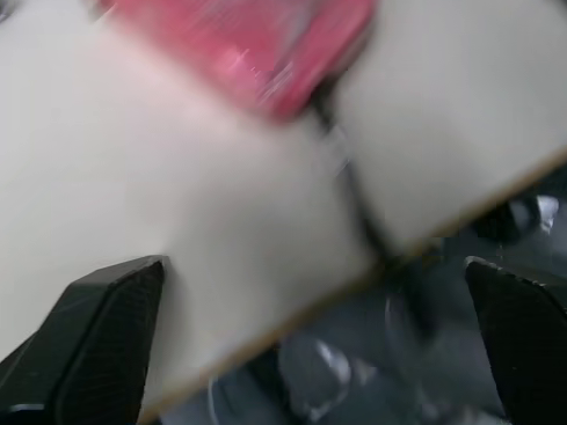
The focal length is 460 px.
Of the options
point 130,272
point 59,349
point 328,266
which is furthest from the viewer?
point 328,266

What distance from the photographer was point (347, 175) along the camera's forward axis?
0.11m

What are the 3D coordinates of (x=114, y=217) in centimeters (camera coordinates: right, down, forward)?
(-3.8, 0.1, 10.1)

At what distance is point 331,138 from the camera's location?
11.0cm

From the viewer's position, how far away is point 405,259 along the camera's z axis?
107mm

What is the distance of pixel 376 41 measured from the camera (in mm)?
117

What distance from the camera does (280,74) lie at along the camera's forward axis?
10.2cm

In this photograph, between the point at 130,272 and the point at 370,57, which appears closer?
the point at 130,272

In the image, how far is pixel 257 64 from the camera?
10.2 cm

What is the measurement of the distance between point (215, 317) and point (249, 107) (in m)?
0.05

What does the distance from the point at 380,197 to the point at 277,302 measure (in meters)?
0.04

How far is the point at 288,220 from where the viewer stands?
10.5 cm

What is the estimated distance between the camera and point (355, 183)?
10.9 cm

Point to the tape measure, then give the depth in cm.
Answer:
(249, 19), 10.7 cm

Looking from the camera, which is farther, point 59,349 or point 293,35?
point 293,35

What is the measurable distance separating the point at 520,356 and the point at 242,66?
0.08 meters

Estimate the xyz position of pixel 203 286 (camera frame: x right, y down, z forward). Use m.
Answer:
(-0.018, 0.016, 0.099)

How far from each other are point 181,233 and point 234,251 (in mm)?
13
